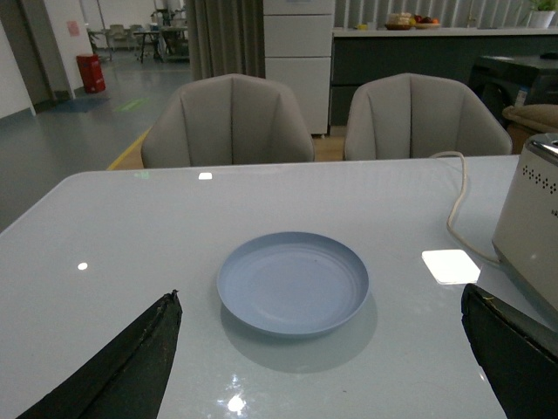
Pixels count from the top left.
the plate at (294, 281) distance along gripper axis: 29.0 centimeters.
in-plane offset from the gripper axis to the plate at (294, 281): 1.2 centimeters to the right, 24.8 centimeters down.
